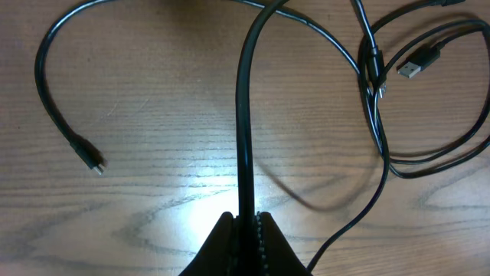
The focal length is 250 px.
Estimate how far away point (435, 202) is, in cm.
28.3
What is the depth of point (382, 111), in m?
0.236
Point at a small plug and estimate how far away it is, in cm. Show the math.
Location: (426, 54)
Opposite edges: (402, 74), (436, 46)
Apparent span = √((436 − 402)² + (74 − 46)²) = 44 px
Actual span ≈ 3.8 cm
Distance = focal length × actual span / apparent span = 250 × 3.8 / 44 = 21.6 cm
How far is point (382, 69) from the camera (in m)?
0.217
